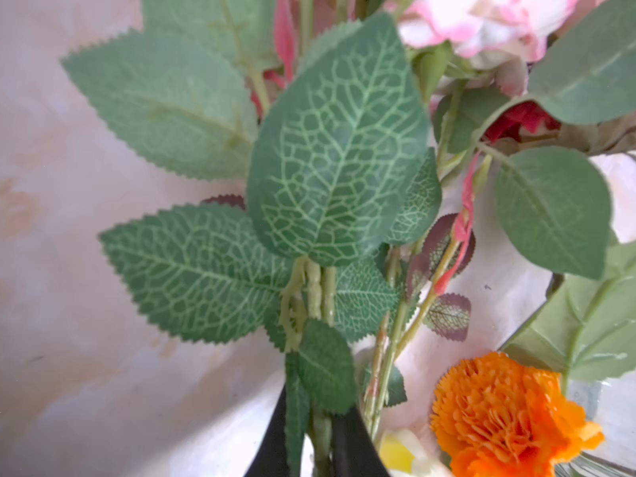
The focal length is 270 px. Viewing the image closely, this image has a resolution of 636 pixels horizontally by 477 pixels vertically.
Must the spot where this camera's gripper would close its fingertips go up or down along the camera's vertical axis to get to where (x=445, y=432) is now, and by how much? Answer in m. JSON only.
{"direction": "down", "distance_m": 0.037}

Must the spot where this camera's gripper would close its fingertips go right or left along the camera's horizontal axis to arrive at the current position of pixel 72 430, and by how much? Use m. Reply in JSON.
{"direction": "left", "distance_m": 0.074}

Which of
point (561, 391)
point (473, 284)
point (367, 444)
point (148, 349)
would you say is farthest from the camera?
point (473, 284)

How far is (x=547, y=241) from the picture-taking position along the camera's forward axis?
76 mm

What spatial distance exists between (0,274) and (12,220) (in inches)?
0.57

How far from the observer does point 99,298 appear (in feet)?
0.275

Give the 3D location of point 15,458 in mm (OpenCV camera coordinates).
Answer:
(-86, 59, 77)

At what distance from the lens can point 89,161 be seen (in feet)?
0.269

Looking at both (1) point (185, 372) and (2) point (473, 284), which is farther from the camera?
(2) point (473, 284)

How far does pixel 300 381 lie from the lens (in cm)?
6.9

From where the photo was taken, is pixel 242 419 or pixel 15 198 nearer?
pixel 15 198

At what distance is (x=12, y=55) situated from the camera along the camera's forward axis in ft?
0.245

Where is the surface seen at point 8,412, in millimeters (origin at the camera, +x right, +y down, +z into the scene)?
(-88, 46, 76)

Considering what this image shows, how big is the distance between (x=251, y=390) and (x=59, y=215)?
0.083 metres

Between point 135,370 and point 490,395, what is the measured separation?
144 millimetres

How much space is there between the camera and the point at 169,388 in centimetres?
9.2

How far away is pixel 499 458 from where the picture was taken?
108 mm

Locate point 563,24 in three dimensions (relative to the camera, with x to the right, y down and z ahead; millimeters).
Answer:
(80, -65, 86)

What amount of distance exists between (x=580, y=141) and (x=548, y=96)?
29mm

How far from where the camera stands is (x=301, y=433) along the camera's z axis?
0.069 meters

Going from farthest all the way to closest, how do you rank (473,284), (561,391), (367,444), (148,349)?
1. (473,284)
2. (561,391)
3. (148,349)
4. (367,444)

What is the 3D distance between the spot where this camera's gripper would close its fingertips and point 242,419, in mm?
32

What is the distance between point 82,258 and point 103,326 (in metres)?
0.021

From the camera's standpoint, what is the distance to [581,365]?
0.368 feet

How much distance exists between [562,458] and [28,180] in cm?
19.4

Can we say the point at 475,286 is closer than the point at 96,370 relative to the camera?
No

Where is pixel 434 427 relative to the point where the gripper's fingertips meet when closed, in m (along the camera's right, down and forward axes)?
(0.057, 0.038, 0.036)
